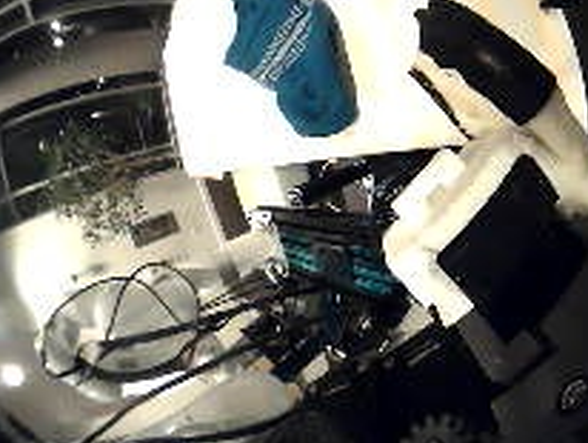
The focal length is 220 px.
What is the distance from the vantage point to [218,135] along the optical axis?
0.81m

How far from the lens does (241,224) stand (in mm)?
3499

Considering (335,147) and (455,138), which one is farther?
(335,147)

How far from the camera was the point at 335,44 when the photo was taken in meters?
0.27

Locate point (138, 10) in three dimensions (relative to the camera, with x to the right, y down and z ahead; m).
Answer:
(-2.255, -2.708, 1.649)

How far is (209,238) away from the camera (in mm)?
3480

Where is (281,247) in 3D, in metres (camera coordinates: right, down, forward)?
(-0.034, 0.069, 0.585)

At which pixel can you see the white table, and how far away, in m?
(266,107), 0.495 m

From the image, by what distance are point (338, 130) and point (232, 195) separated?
3.33 meters

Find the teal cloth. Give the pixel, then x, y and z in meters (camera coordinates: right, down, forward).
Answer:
[292,52], at (-0.007, -0.311, 0.330)

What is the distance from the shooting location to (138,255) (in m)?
2.78

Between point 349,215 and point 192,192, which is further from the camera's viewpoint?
point 192,192

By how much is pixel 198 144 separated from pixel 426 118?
3.664 feet

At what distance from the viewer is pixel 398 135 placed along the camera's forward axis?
0.954ft

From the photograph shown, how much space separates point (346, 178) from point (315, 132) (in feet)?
0.90

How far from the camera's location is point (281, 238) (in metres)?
0.57

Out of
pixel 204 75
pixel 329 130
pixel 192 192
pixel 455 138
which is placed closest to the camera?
pixel 455 138

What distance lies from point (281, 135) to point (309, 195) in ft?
0.53

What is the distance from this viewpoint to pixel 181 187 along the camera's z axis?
3.16 m
